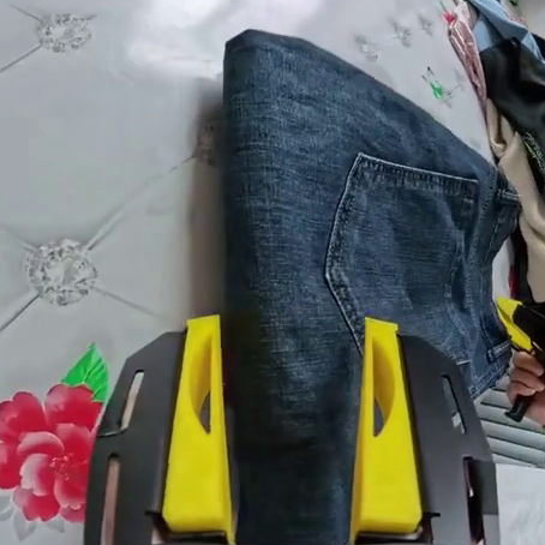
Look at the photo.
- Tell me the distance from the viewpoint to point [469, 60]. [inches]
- Point [469, 60] sits about 22.6 inches away.
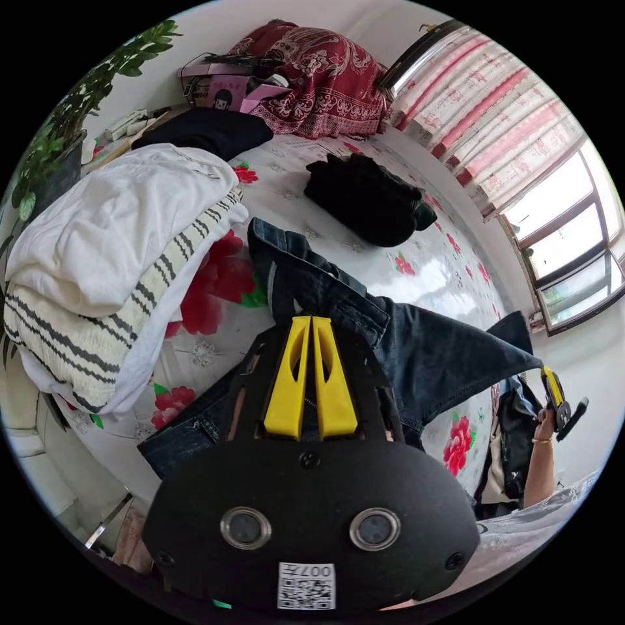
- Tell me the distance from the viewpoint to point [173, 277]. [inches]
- Point [173, 277] sits about 5.6 inches away.
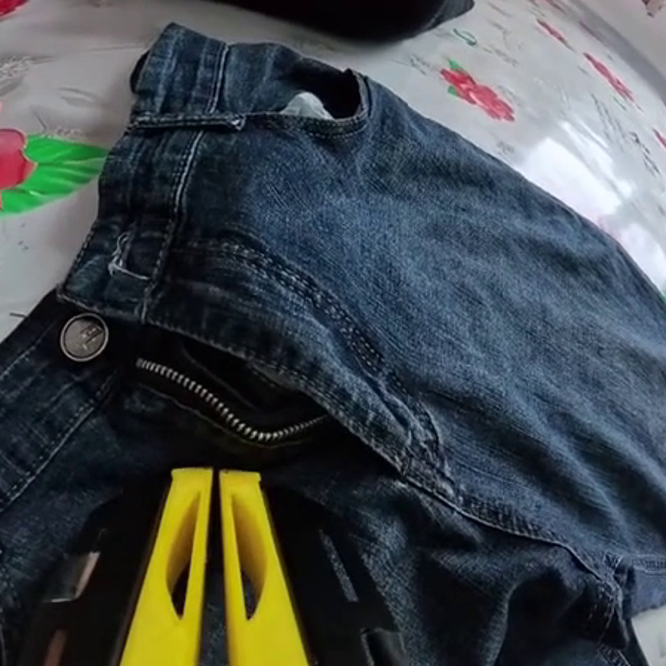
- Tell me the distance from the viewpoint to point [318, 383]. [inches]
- Point [318, 383] sits about 6.4 inches away.
